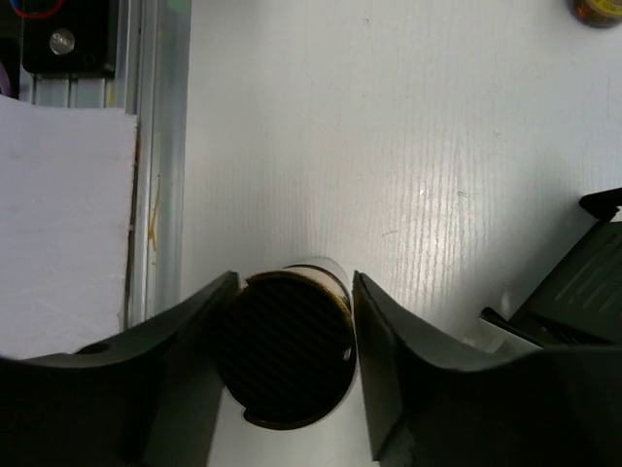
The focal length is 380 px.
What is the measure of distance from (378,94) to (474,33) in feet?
0.26

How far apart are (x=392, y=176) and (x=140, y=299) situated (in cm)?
20.7

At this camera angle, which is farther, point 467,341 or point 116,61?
point 116,61

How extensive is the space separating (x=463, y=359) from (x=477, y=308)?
215 millimetres

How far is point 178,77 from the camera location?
291mm

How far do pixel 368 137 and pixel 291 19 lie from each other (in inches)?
4.20

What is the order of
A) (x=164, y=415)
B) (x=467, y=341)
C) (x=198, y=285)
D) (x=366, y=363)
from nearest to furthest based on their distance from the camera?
(x=164, y=415) < (x=366, y=363) < (x=467, y=341) < (x=198, y=285)

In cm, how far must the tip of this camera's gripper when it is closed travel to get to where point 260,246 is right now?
13.4

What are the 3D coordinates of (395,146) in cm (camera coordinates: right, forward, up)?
(6.0, 27.2, 6.6)

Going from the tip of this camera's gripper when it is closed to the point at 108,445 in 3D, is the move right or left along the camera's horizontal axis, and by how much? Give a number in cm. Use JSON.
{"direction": "left", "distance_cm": 2.5}

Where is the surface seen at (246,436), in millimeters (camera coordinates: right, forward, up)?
(-47, 276, -144)

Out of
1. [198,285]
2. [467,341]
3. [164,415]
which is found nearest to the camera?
[164,415]

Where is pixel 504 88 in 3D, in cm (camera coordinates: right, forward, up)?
(13.6, 26.6, 10.6)

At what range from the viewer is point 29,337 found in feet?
0.94

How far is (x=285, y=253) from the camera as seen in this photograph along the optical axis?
277mm

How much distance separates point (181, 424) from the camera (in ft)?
0.27

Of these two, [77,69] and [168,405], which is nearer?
[168,405]

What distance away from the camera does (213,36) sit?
11.30 inches

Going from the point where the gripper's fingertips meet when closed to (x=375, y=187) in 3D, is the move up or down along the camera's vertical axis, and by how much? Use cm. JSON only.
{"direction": "up", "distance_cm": 5.4}

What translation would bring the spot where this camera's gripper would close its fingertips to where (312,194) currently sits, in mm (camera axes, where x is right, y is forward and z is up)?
(7, 127, 49)

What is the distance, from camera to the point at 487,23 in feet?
0.88

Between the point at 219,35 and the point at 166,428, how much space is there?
11.38 inches

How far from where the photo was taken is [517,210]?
26.3 centimetres

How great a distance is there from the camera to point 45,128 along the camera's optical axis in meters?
0.29

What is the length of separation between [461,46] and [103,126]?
0.27 metres

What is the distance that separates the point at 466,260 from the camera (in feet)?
0.87

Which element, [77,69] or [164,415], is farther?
[77,69]
